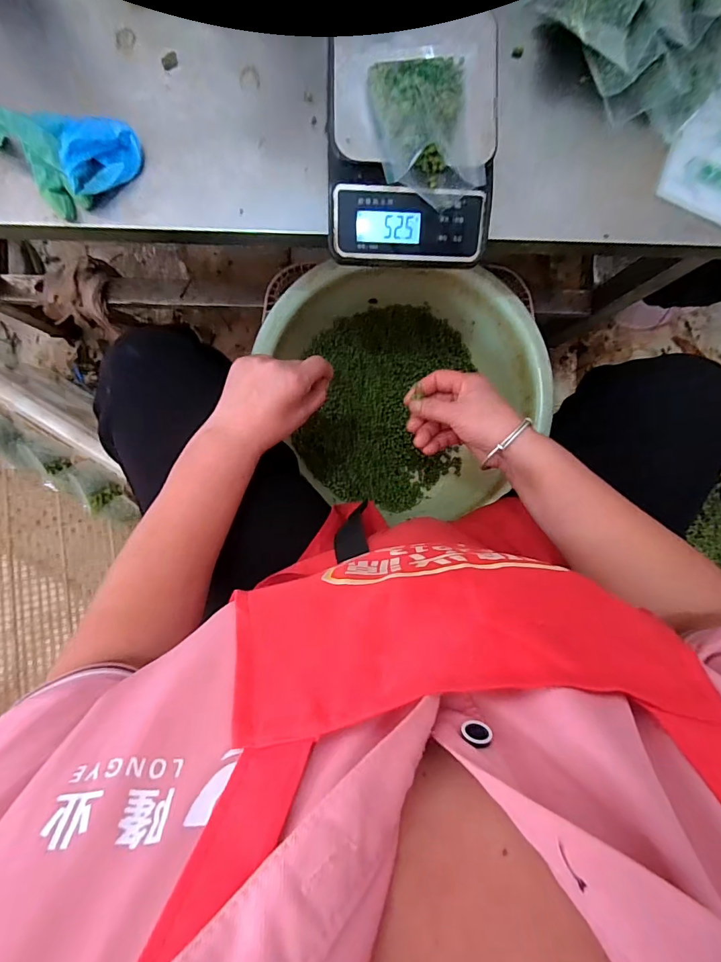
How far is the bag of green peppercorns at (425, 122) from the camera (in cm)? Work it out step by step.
Opposite edges: (413, 57), (442, 209)
True span ≈ 12.9 cm
Span in pixels = √((442 - 413)² + (209 - 57)²) = 155 px
Focal length ≈ 430 px
Depth = focal length · true span / span in pixels = 430 · 12.9 / 155 = 35.8 cm
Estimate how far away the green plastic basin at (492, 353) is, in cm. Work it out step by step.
Opposite edges: (252, 353), (547, 353)
True span ≈ 41.2 cm
Span in pixels = 547 - 252 = 295 px
Depth = focal length · true span / span in pixels = 430 · 41.2 / 295 = 60.1 cm
